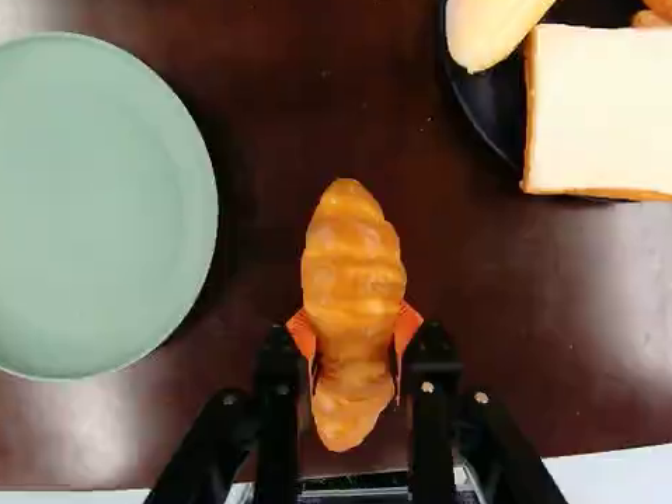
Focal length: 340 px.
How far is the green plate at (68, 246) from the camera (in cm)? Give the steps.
Real size: about 25.6 cm
Edges: (12, 41), (103, 373)
Size in the image = sqrt((103 - 12)^2 + (373 - 41)^2) = 344 px
Distance = focal length * real size / size in the image = 340 * 25.6 / 344 = 25.3 cm
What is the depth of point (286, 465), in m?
0.100
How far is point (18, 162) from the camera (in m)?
0.253
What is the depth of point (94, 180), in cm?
25.3
